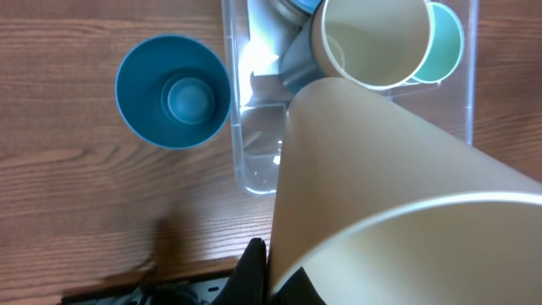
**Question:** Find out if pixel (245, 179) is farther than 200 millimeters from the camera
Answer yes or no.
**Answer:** Yes

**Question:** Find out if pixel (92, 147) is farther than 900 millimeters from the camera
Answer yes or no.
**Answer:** No

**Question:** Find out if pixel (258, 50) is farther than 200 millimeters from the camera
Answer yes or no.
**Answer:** Yes

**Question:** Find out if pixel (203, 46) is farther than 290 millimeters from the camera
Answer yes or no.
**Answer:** No

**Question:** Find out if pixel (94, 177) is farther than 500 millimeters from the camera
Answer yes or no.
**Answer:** No

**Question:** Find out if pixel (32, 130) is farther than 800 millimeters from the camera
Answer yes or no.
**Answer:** No

